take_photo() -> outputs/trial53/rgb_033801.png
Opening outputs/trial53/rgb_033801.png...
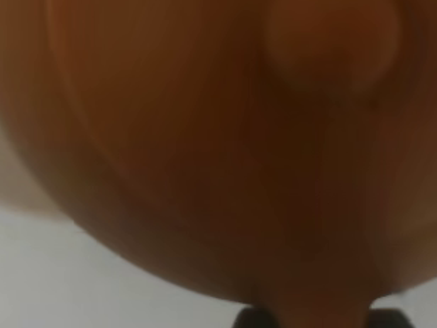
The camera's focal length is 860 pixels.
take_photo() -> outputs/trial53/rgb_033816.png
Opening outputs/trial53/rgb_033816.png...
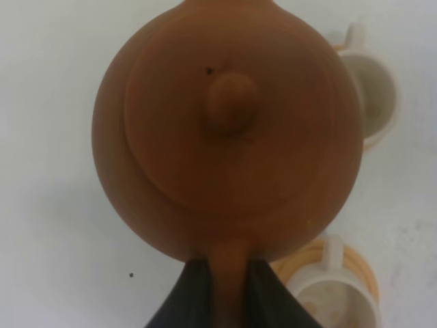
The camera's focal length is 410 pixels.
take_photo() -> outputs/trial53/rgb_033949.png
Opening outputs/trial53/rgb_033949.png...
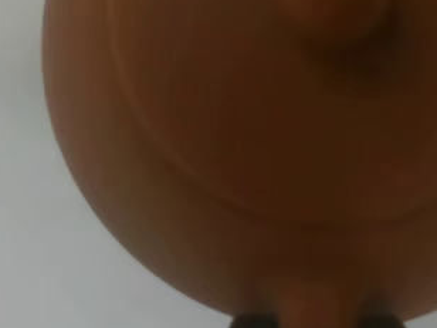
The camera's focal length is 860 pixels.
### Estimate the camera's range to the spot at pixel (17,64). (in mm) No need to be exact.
253

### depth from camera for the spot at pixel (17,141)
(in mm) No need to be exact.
267

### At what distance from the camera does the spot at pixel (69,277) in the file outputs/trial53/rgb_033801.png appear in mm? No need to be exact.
205

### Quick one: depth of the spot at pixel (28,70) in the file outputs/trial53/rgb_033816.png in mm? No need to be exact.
295

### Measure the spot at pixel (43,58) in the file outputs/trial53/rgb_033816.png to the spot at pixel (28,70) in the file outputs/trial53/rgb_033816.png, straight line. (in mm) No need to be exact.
14

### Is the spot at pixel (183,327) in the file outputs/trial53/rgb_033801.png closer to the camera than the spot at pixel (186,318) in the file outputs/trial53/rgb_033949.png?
Yes

